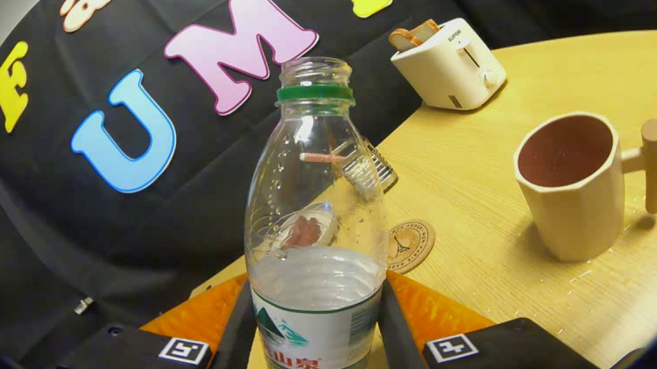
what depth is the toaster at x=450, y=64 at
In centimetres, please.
41.7

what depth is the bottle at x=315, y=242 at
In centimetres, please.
10.3

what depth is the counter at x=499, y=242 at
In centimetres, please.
23.6

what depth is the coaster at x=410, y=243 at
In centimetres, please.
32.0

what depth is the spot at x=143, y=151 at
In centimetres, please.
63.1

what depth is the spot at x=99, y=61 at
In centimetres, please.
55.3

